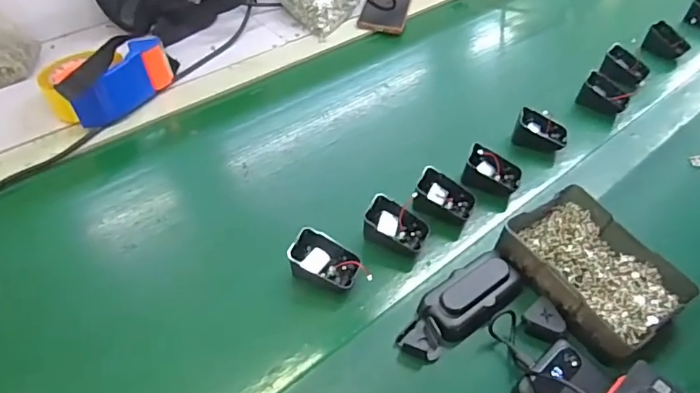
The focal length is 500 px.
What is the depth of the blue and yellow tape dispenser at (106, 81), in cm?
66.6
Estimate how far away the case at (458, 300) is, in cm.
48.0
